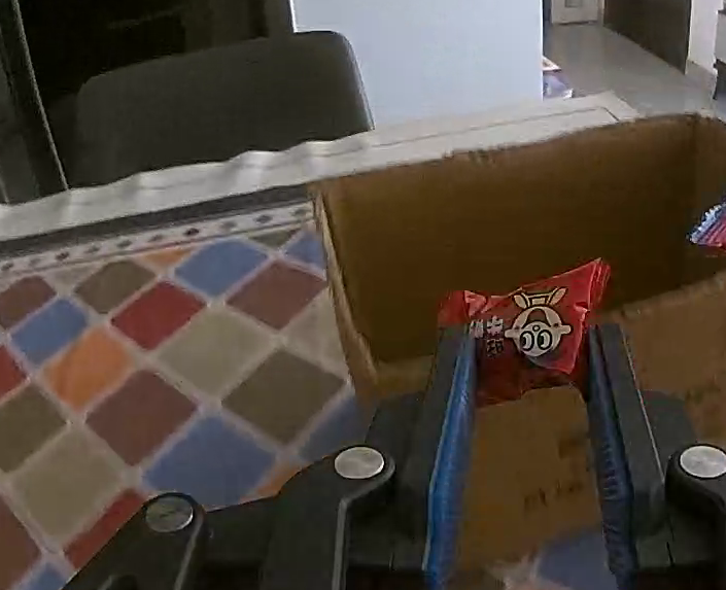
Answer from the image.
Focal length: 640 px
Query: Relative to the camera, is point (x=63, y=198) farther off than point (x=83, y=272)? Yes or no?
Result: yes
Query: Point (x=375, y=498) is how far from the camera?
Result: approximately 8.0 cm
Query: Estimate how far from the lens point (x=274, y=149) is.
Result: approximately 73.1 cm
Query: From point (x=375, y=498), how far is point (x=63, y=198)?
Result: approximately 73.3 cm
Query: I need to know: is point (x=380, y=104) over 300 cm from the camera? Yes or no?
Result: no
